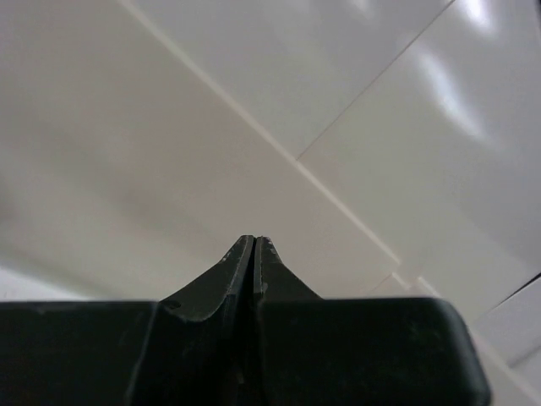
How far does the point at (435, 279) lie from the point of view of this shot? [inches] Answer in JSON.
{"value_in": 38.7}
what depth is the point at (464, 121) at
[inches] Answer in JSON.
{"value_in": 29.7}
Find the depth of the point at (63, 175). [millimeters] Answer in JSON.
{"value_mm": 628}
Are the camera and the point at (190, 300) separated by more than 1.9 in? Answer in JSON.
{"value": true}
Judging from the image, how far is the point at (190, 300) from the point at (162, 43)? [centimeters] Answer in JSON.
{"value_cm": 59.0}
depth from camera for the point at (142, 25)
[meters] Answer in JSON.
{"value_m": 0.537}
